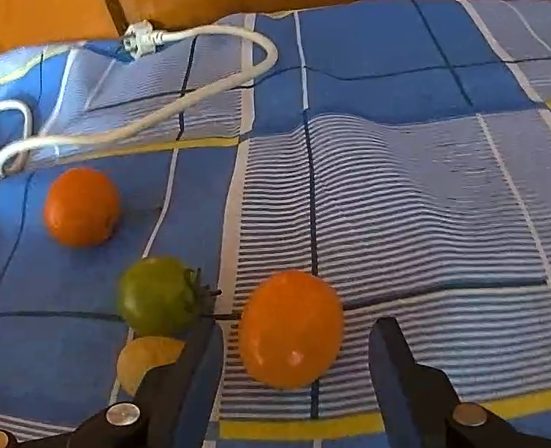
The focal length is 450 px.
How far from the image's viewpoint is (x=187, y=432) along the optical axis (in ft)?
0.264

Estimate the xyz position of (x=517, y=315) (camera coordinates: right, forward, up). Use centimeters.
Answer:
(8.8, 14.4, -3.4)

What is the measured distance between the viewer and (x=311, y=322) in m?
0.138

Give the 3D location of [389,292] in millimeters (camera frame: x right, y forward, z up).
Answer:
(42, 163, -26)

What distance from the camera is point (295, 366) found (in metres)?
0.137

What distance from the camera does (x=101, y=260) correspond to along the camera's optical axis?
8.17 inches

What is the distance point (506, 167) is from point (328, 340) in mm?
124

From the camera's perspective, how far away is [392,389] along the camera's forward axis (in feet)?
0.299

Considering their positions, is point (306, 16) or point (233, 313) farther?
point (306, 16)

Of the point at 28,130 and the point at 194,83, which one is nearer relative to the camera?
the point at 194,83

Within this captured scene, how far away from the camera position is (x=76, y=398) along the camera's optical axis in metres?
0.160

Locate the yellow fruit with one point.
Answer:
(148,360)

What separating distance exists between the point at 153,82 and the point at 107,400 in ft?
0.705

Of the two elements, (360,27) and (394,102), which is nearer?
(394,102)

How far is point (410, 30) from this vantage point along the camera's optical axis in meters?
0.286

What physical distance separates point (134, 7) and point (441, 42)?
10.49 inches

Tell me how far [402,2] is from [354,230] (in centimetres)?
22.4

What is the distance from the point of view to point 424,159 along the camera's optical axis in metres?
0.206

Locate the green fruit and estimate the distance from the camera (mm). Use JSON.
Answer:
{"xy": [157, 296], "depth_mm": 158}
